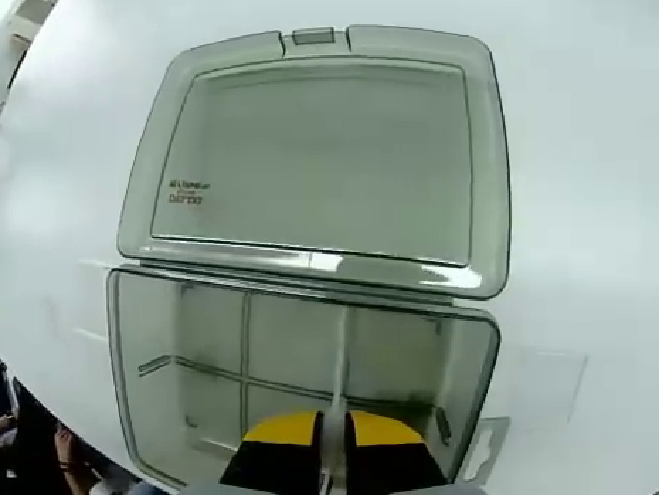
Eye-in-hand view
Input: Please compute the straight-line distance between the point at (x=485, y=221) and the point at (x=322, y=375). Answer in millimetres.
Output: 103 millimetres
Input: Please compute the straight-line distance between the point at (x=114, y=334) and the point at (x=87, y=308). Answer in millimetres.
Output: 103 millimetres
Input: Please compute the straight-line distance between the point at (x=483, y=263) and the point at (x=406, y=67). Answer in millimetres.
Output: 95 millimetres
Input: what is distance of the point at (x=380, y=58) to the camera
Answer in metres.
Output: 0.121 metres
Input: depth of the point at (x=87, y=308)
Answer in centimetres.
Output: 17.1 centimetres
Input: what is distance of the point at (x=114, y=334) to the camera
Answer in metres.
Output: 0.112 metres
